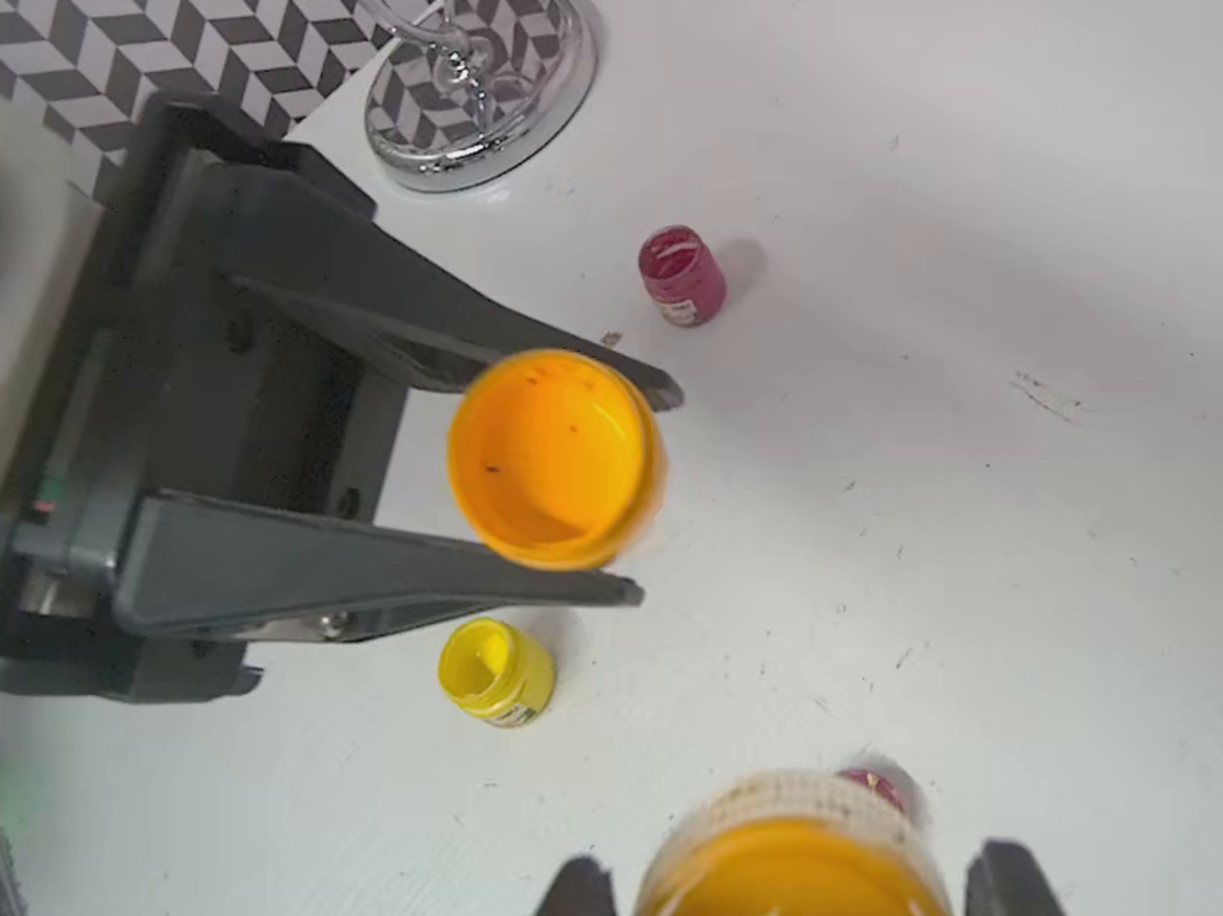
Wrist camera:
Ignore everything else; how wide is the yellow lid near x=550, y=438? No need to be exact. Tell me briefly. Approximately 33 mm.
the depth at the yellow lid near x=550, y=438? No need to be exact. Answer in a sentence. That's 155 mm.
